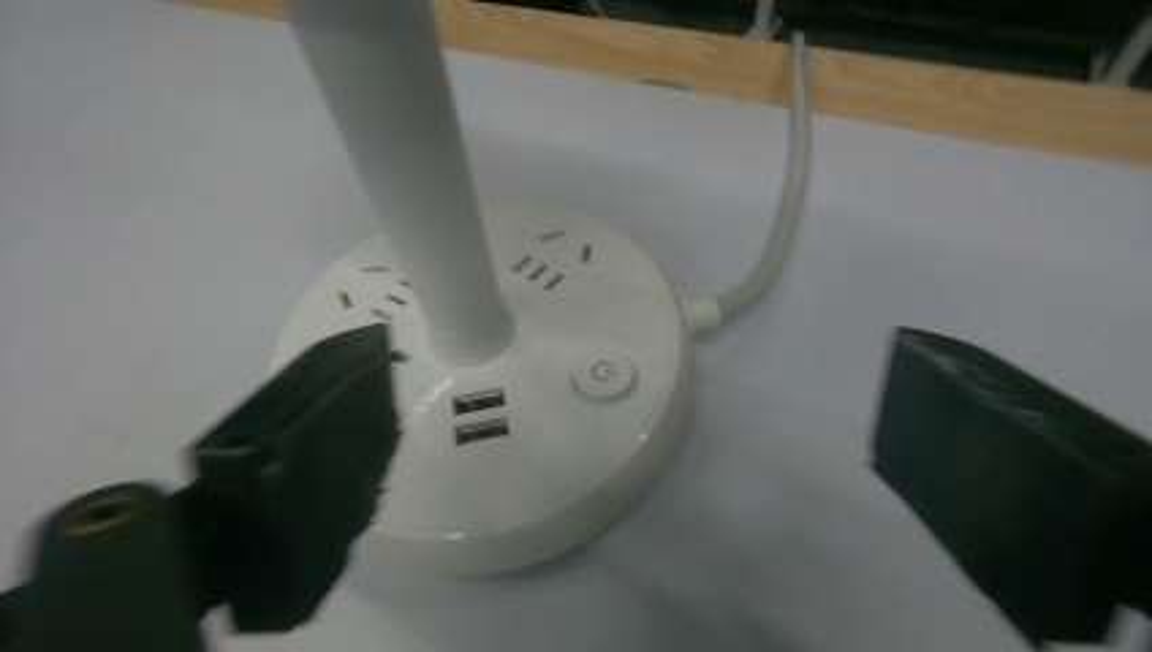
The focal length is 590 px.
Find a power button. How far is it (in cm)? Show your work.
Pixel: (607, 376)
Endpoints: (574, 377), (634, 377)
Apparent size = 634 − 574 = 60 px
Real size ≈ 1.5 cm
Depth = focal length × real size / apparent size = 590 × 1.5 / 60 = 14.8 cm
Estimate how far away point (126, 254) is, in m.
0.24
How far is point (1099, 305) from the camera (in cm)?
19.4
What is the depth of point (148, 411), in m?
0.19
